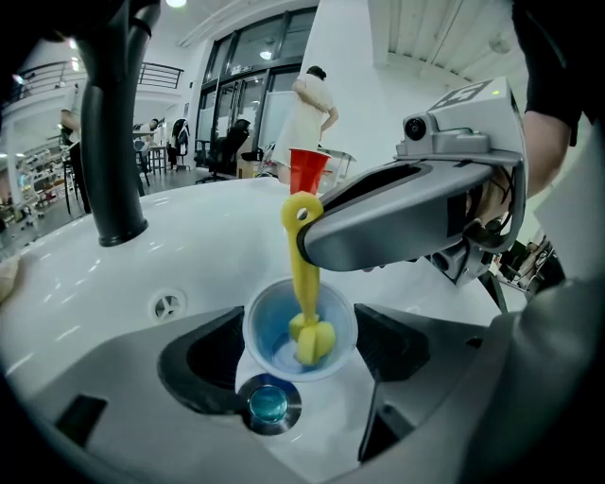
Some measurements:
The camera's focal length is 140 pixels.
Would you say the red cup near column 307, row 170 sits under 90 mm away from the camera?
No.
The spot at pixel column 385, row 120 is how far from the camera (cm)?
That's 151.5 cm.
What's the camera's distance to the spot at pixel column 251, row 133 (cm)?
It's about 269.6 cm away.
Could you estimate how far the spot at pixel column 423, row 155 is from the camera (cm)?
Around 7.1 cm.
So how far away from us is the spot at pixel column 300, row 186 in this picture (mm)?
The spot at pixel column 300, row 186 sits about 230 mm away.
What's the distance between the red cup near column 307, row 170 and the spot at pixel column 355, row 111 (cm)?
I get 241.2 cm.
